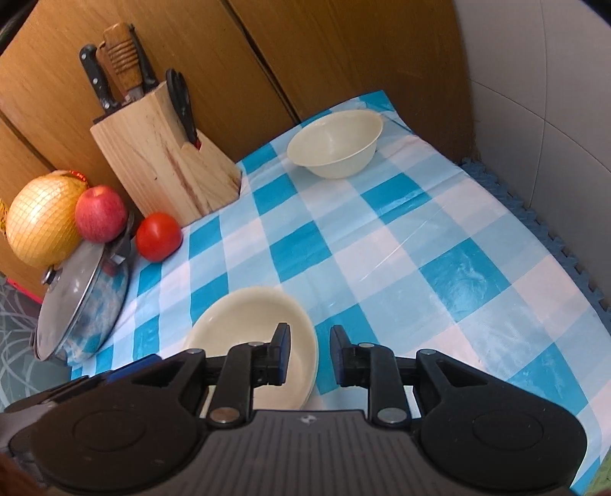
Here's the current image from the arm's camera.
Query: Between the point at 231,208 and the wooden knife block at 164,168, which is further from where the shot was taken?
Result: the point at 231,208
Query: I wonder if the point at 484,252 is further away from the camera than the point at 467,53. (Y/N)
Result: N
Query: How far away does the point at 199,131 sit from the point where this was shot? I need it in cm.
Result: 36.2 cm
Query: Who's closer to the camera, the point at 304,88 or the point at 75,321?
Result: the point at 75,321
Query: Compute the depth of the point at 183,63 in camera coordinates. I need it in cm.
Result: 30.0 cm
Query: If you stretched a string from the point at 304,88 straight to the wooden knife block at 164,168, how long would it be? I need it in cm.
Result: 24.3 cm
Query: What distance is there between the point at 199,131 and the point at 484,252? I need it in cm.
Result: 38.9 cm
